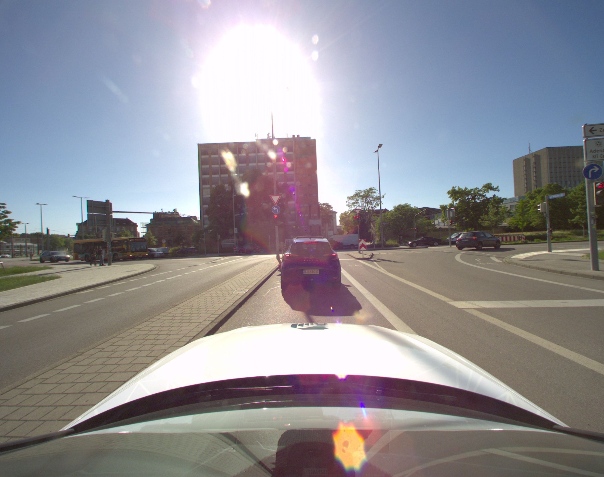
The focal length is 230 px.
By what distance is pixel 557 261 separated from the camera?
10.5m

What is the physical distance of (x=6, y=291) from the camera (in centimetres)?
911

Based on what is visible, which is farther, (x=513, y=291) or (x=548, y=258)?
(x=548, y=258)

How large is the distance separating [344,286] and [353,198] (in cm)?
7081

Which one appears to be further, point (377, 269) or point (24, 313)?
point (377, 269)

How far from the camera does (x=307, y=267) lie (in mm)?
6307

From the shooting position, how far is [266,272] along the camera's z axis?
9.69 meters

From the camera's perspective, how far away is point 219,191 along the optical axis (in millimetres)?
52680

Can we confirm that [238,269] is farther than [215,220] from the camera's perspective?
No

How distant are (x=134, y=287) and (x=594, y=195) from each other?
90.3m

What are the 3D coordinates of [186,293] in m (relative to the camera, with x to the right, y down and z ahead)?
(-3.55, 1.65, 6.71)

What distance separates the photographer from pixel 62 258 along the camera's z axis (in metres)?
36.1

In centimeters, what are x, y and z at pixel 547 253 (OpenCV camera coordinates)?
(1441, 95, 1351)

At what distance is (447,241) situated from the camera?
127 feet

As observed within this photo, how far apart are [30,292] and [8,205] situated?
15.5 meters

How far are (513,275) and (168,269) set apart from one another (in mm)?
17770

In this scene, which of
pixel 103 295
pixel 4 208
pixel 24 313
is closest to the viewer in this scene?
pixel 24 313

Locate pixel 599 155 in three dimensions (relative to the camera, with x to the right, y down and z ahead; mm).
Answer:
(10391, -2874, 8001)

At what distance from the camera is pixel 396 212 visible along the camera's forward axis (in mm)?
45247

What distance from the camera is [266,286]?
7.20m

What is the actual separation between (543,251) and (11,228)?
37.0 m

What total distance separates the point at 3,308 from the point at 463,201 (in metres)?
57.7

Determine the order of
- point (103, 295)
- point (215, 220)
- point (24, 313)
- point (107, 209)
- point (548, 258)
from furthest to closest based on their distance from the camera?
point (215, 220) → point (107, 209) → point (548, 258) → point (103, 295) → point (24, 313)
